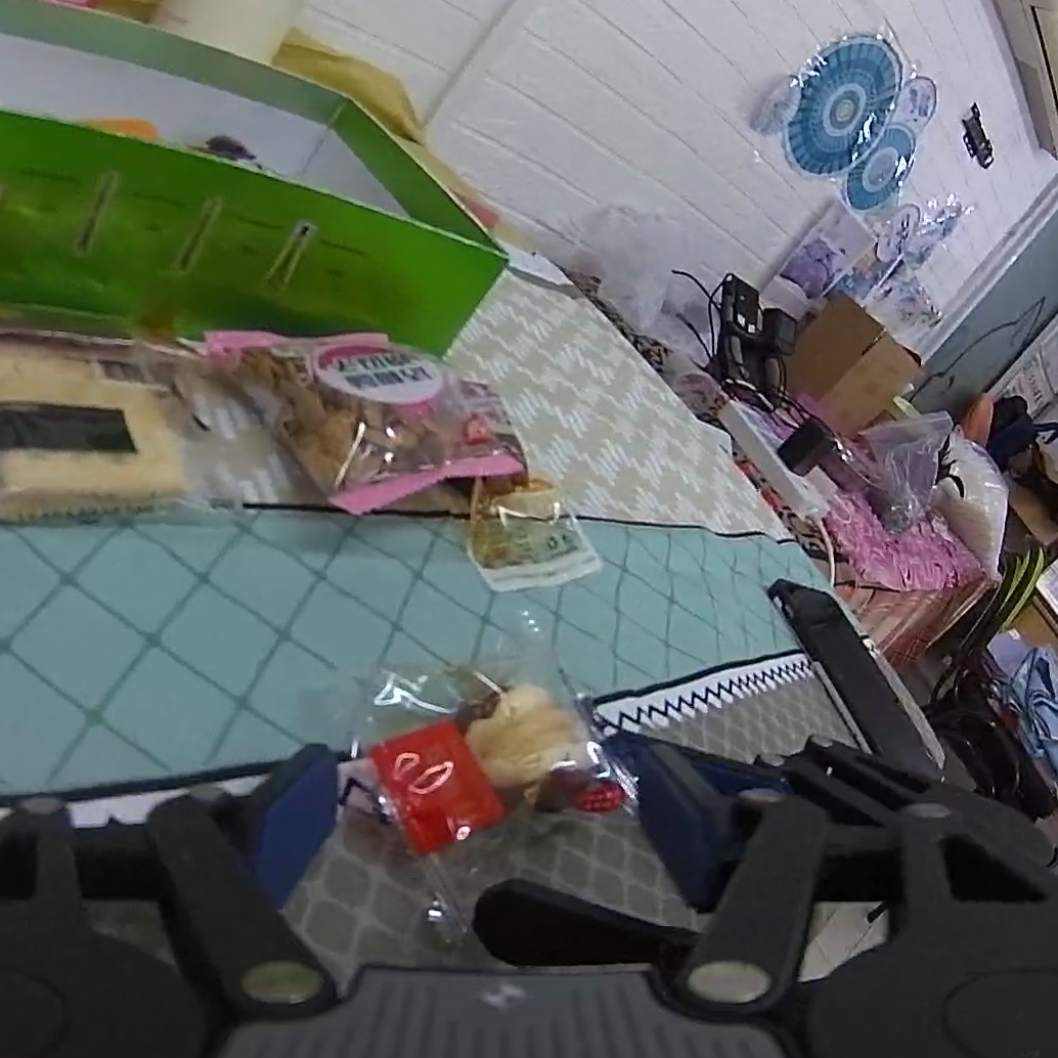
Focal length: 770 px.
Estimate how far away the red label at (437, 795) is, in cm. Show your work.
Physical size ~ 2.6 cm
Opposite edges: (405, 733), (461, 839)
Size in pixels = sqrt((461 - 405)**2 + (839 - 733)**2) = 120 px
Depth = focal length * physical size / size in pixels = 770 * 2.6 / 120 = 16.7 cm
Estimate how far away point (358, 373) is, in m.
0.23
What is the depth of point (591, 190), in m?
1.02
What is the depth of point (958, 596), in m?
1.58
